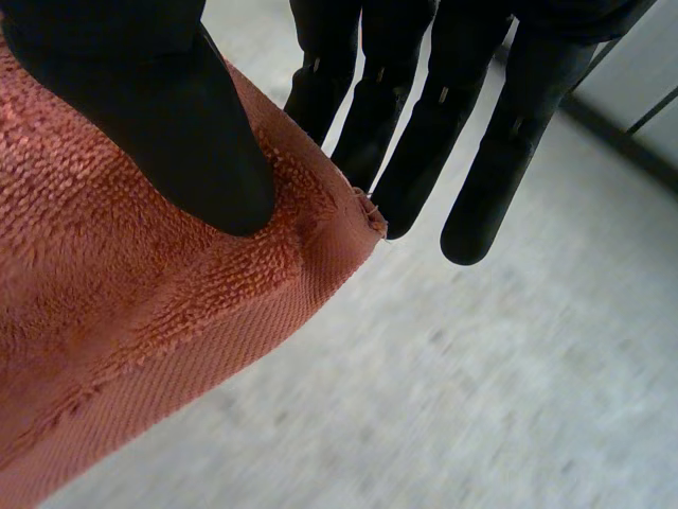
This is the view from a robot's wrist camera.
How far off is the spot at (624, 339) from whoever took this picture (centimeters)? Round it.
~74cm

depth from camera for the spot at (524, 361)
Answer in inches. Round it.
~25in

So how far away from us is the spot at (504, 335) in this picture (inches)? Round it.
~26in

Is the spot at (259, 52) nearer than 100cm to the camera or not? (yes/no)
yes

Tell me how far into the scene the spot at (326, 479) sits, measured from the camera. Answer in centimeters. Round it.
~47cm

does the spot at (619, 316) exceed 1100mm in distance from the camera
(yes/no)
no

